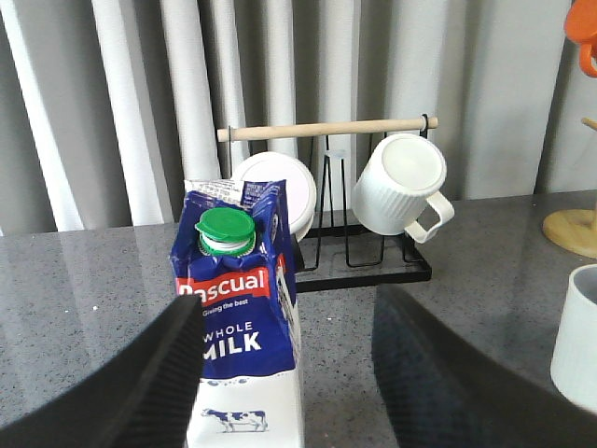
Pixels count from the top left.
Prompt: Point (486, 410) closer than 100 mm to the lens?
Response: yep

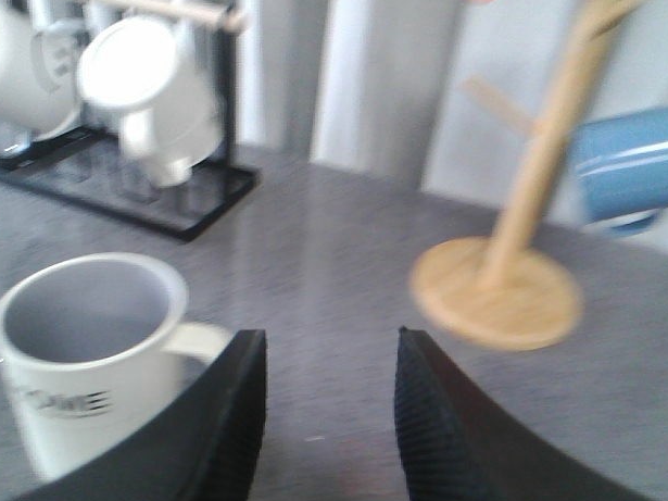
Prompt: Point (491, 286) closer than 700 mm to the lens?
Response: yep

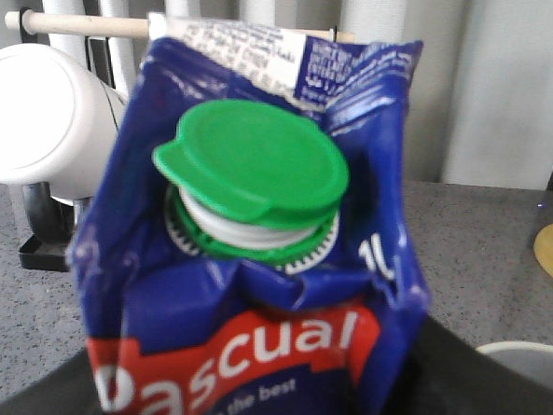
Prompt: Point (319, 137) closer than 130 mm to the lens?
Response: yep

